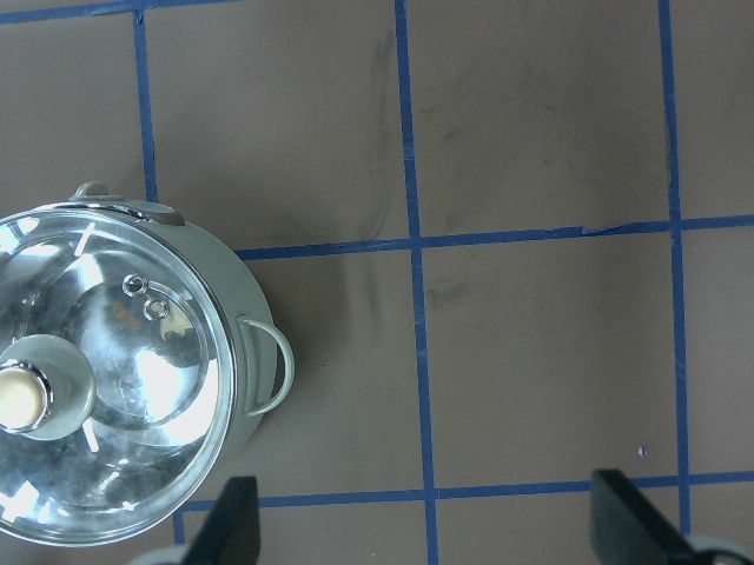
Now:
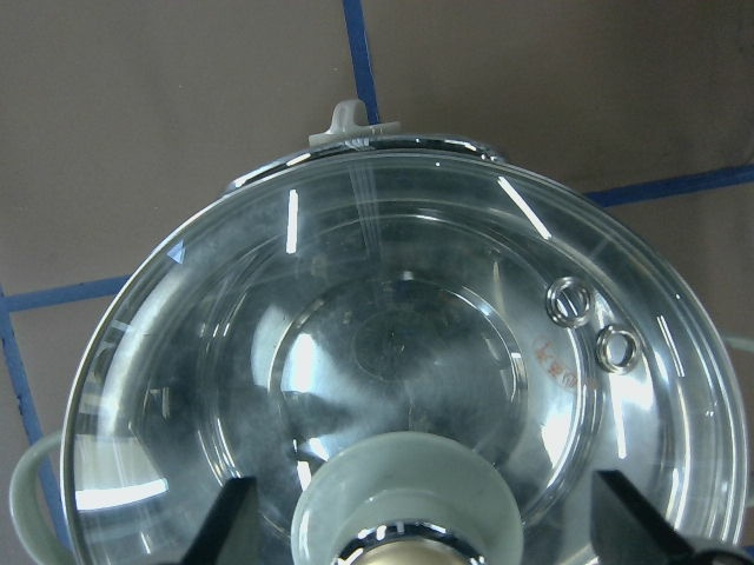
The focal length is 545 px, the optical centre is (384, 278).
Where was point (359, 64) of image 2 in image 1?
[147, 157]
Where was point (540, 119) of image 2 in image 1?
[250, 201]
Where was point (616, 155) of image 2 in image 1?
[295, 227]
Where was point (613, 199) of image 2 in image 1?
[292, 253]
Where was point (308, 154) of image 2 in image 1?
[45, 208]
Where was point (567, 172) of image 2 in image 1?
[265, 234]
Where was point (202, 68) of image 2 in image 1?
[55, 150]
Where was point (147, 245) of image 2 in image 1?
hidden
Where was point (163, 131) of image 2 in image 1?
[28, 183]
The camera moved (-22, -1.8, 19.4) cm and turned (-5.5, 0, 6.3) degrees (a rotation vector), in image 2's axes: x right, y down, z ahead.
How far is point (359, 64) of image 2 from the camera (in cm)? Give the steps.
Match in image 1: (147, 157)
Lens distortion: small
Corrected for the turn = (147, 157) rotated by (5.5, 0, -6.3) degrees = (126, 129)
Disparity in x = 126 − 359 = -233 px
Pixels from centre = 126 − 384 = -258 px
Depth = (focal length × move right − pixels from centre × move ahead) / disparity = (545 × (-22) − (-258) × 19.4) / (-233) = (-11990 − (-5005.2)) / (-233) = -6984.8 / (-233) = 30.0 cm
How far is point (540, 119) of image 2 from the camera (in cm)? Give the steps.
Match in image 1: (250, 201)
Lens distortion: small
Corrected for the turn = (250, 201) rotated by (5.5, 0, -6.3) degrees = (237, 162)
Disparity in x = 237 − 540 = -303 px
Pixels from centre = 237 − 384 = -147 px
Depth = (focal length × move right − pixels from centre × move ahead) / disparity = (545 × (-22) − (-147) × 19.4) / (-303) = (-11990 − (-2851.8)) / (-303) = -9138.2 / (-303) = 30.2 cm
